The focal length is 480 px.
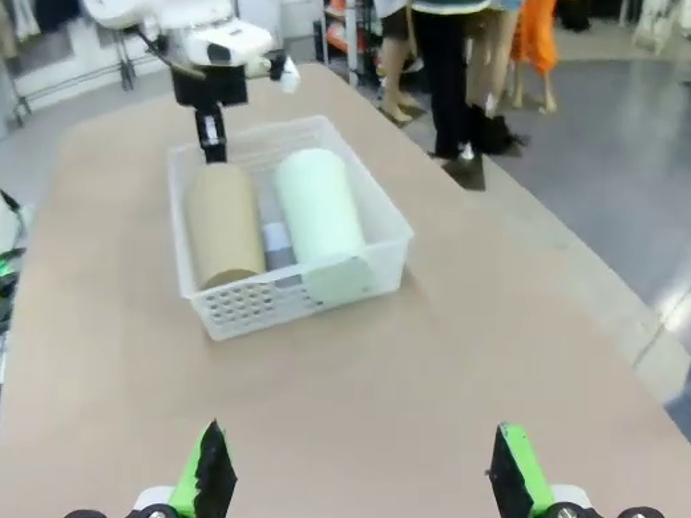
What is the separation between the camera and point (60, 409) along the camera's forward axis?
0.387 metres

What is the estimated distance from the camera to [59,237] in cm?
58.8

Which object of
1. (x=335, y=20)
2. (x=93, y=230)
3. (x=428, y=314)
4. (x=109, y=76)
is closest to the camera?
(x=428, y=314)

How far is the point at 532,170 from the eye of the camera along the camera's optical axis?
2.180 metres

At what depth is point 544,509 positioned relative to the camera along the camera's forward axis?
8.8 cm

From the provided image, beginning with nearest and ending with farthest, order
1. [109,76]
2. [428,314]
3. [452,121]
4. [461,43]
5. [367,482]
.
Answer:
[367,482] → [428,314] → [461,43] → [452,121] → [109,76]

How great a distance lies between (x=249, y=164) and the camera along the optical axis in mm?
634

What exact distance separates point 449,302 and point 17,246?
815 millimetres

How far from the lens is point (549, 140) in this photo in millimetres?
2406

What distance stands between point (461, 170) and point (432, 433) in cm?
196.4

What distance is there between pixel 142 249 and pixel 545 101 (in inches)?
107.50

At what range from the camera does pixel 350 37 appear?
2.846 m

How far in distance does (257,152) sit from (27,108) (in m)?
3.871

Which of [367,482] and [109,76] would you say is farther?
[109,76]

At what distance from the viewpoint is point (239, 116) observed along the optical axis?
31.13 inches

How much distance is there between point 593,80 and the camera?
3.077 meters

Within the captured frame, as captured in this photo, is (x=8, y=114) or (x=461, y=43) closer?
(x=461, y=43)

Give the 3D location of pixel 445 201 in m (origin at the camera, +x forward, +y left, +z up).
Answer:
(0.582, -0.123, 0.072)

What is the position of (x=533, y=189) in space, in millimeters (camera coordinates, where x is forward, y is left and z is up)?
(2065, -850, 325)

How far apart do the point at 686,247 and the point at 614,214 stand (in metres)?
0.366

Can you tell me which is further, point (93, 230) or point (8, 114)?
point (8, 114)

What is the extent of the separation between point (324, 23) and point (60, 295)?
3167 millimetres

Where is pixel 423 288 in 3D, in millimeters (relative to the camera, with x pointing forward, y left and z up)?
(477, -78, -30)
